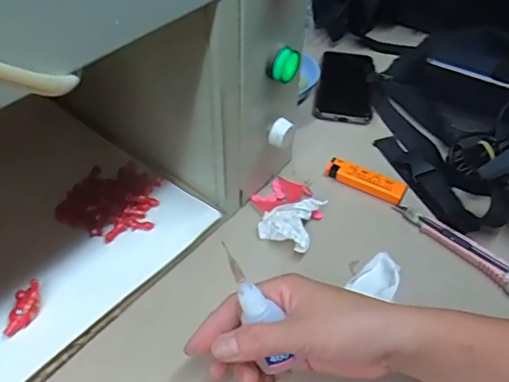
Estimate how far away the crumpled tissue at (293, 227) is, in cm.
45.5
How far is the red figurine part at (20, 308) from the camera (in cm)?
37.1
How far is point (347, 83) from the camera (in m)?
0.61
